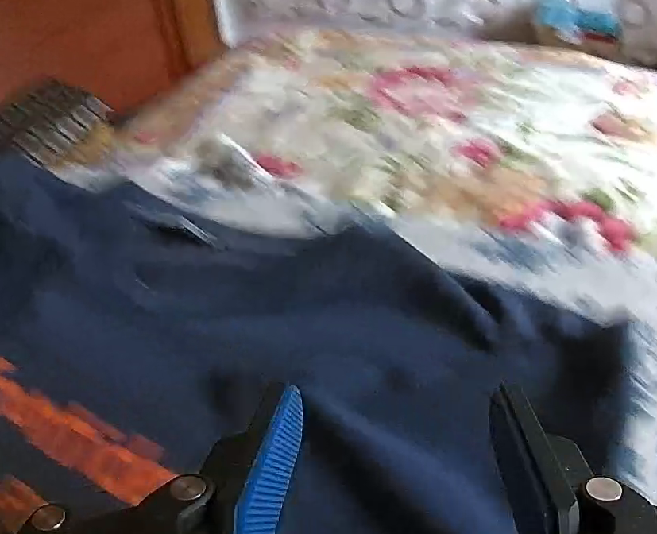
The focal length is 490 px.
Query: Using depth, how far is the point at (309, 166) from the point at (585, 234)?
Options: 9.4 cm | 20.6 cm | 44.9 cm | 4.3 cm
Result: 44.9 cm
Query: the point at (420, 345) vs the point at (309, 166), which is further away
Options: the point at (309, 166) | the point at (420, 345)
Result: the point at (309, 166)
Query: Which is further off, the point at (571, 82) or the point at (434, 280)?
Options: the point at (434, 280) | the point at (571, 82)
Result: the point at (571, 82)
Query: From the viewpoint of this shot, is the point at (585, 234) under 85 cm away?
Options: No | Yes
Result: Yes
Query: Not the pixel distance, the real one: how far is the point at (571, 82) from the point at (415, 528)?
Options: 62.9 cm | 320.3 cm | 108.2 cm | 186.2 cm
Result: 108.2 cm
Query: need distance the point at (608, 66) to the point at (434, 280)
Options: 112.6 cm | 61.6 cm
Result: 112.6 cm
